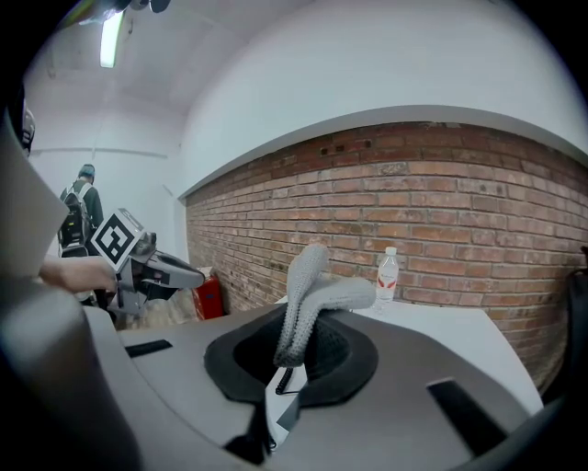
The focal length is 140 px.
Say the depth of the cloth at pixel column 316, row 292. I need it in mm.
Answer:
~92mm.
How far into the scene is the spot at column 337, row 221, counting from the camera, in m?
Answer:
~0.576m.
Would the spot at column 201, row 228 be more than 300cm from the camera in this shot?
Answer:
No.
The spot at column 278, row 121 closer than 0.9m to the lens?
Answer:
Yes.
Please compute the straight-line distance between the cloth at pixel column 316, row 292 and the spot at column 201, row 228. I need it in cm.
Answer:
~181.3cm.
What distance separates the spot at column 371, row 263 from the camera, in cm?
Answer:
~50.4cm.
